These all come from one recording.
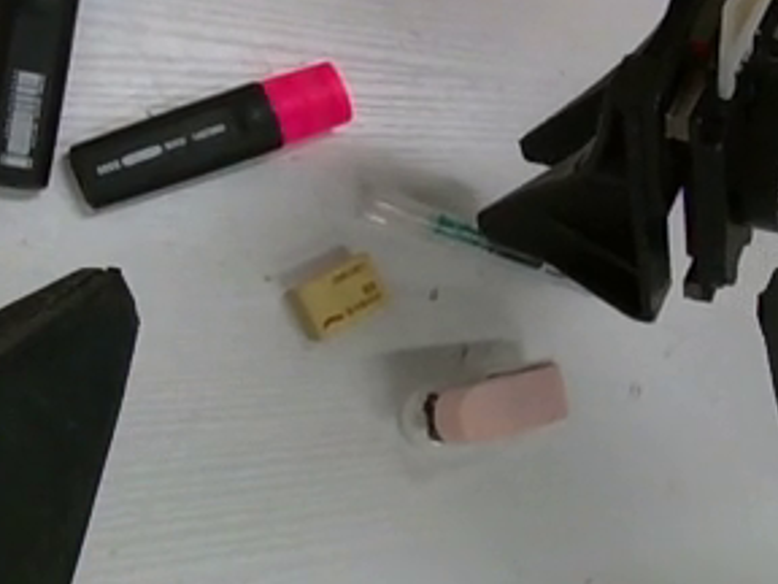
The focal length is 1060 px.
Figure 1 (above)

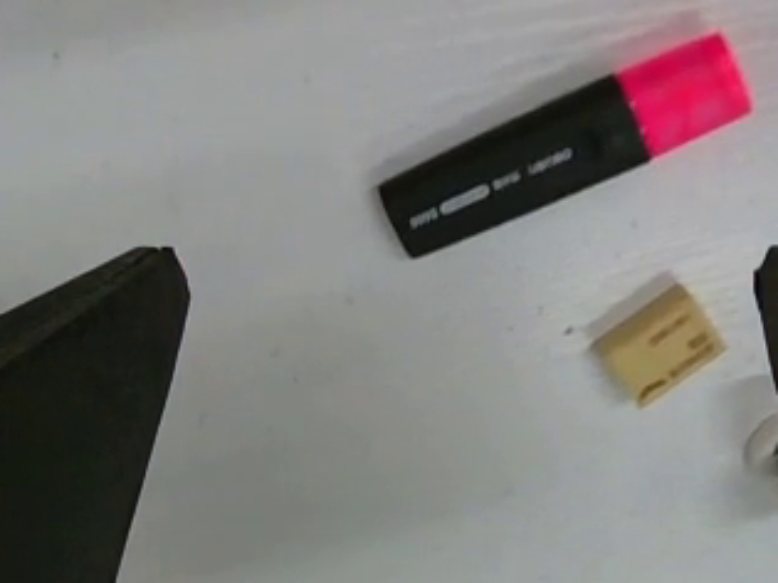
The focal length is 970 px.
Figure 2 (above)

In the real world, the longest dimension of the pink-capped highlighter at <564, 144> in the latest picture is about 10.6 cm.
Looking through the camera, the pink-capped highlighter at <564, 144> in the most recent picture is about 26.2 cm away.
